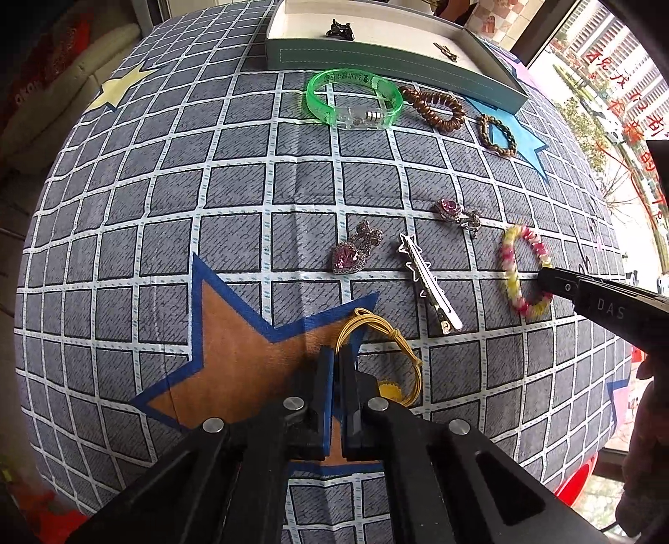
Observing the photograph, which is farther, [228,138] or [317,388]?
[228,138]

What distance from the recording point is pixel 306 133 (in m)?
0.157

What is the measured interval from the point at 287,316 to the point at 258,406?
0.167 ft

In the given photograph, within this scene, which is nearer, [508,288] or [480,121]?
[508,288]

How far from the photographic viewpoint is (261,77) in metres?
0.166

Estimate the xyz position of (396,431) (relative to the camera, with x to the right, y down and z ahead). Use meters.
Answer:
(0.017, 0.041, 0.064)

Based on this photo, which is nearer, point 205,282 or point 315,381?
point 315,381

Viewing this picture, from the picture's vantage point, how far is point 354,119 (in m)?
0.152

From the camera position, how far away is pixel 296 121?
15.8 cm

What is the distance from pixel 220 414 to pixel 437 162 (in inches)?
8.50

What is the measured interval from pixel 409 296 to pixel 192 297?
120mm

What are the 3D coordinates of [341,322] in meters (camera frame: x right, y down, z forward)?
(0.002, 0.019, 0.134)

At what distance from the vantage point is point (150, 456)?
0.331 feet

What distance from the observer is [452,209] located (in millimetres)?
149

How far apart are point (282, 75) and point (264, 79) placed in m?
0.017

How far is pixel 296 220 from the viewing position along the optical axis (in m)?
0.140

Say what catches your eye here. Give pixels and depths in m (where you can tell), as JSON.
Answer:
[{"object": "braided band", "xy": [497, 134]}, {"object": "brown spiral hair tie", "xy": [435, 109]}, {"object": "heart brooch", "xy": [349, 257], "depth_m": 0.135}, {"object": "yellow hair tie", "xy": [393, 334]}, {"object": "silver hair clip", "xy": [430, 288], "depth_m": 0.136}, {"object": "teal tray", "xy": [376, 58]}]

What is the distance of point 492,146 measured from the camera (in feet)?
0.575
